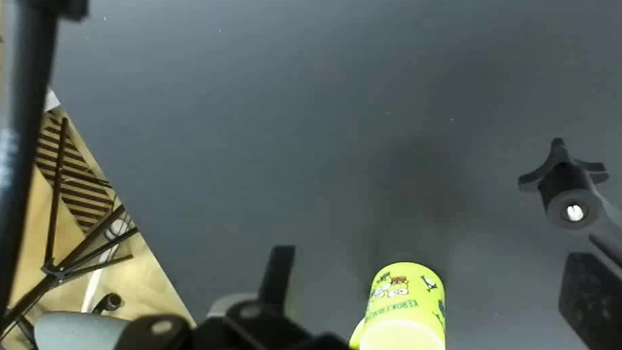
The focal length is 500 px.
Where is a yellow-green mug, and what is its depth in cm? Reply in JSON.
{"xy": [397, 337], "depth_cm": 49.8}
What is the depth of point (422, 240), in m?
0.555
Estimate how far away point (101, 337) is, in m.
1.331
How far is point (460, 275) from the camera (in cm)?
57.1
